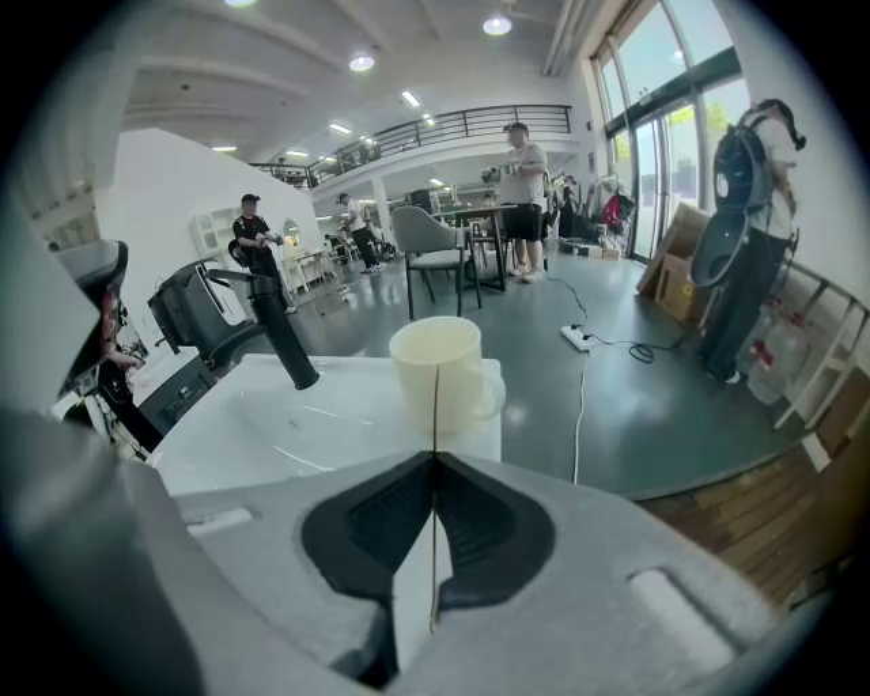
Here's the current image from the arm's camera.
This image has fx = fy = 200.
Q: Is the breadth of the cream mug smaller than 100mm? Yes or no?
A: yes
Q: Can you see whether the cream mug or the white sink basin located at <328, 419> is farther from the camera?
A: the white sink basin
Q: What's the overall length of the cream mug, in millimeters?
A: 114mm
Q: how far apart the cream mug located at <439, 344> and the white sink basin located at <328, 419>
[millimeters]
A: 191mm
